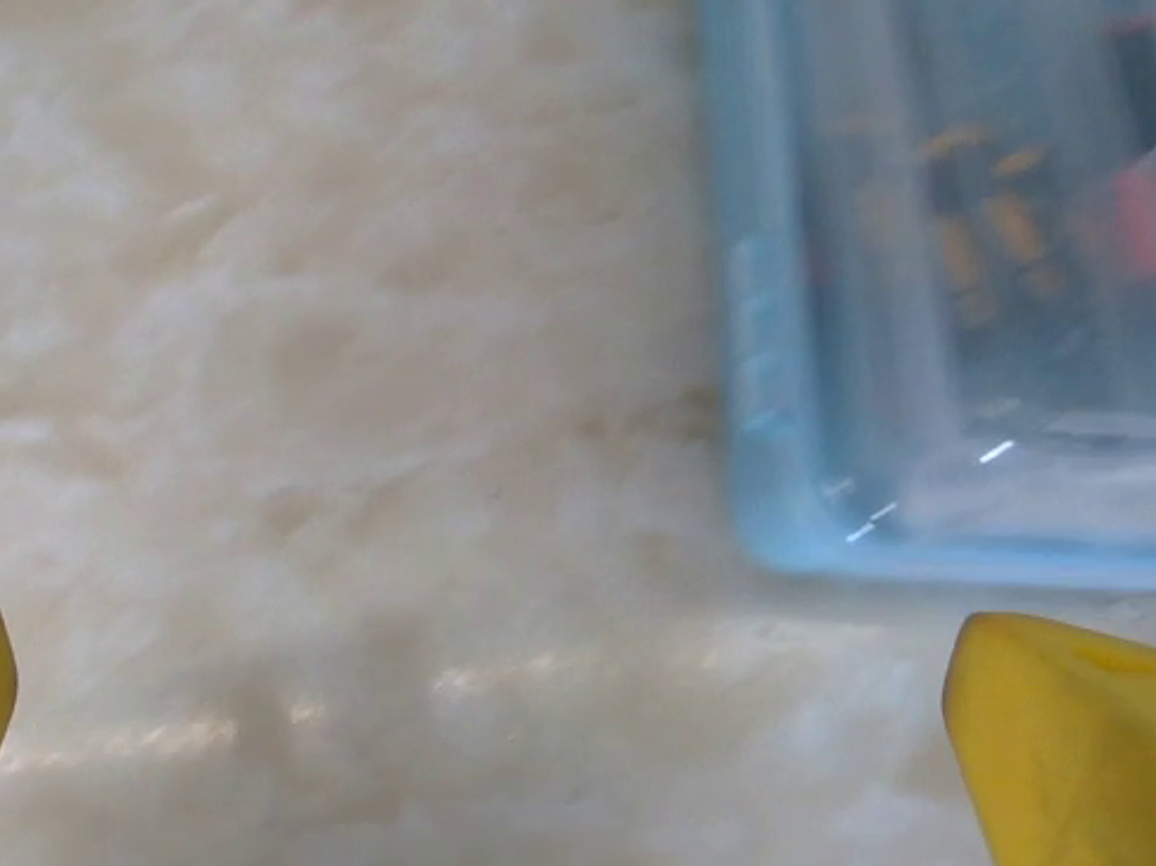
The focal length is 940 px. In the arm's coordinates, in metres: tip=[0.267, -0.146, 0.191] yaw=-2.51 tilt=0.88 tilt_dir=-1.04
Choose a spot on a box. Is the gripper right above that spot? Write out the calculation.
Box: at (991, 164)
Going straight down, the gripper lands at: (397, 703)
Offset right in the image ≈ 0.143 m
Offset up in the image ≈ 0.126 m
Image right, in the arm's axes = (cos(yaw), sin(yaw)) = (cos(-2.51), sin(-2.51)) = (-0.807, -0.590)
Image up, in the arm's axes = (-sin(yaw), cos(yaw)) = (0.590, -0.807)
Move = offset right × image right + offset up × image up = 0.143 × (-0.807, -0.590) + 0.126 × (0.590, -0.807) = (-0.041, -0.186) m
New position = tip + move = (0.267, -0.146) + (-0.041, -0.186) = (0.226, -0.332) m
Length of the move = √((-0.041)² + (-0.186)²) = 0.190 m
Lined up (within 0.02 m)? 0.190 ≥ 0.02, so no
